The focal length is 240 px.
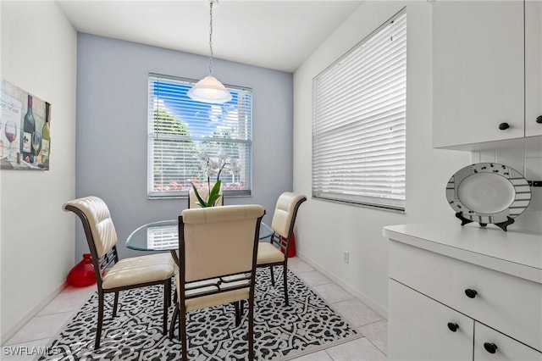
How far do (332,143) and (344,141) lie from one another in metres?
0.22

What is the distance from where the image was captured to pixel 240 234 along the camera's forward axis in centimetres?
139

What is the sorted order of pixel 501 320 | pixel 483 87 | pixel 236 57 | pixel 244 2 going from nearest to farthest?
pixel 501 320 → pixel 483 87 → pixel 244 2 → pixel 236 57

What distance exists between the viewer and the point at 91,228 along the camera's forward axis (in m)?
1.50

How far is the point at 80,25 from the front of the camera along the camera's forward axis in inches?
104

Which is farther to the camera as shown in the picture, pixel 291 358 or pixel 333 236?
pixel 333 236

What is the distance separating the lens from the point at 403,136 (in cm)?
186

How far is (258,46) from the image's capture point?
9.89 ft

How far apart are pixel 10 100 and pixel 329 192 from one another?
2.92m

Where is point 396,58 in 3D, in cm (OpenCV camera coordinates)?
(102, -99, 192)

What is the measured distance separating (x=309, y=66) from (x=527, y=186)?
9.10 feet

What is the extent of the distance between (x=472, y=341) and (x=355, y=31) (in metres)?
2.58

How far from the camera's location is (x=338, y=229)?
260 centimetres

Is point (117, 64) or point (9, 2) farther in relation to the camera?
point (117, 64)

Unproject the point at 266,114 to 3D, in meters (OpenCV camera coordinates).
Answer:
(-0.07, -1.00, 3.61)

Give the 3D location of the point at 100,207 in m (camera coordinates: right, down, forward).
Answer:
(-1.28, 0.20, 1.78)

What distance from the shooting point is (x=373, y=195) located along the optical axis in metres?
2.17

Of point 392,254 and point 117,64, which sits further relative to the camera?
point 117,64

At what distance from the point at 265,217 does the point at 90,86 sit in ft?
9.07

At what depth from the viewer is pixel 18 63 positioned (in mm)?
1800

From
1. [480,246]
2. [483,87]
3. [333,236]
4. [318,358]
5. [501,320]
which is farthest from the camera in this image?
[333,236]

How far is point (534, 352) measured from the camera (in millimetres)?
693

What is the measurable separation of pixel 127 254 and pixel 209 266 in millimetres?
2200
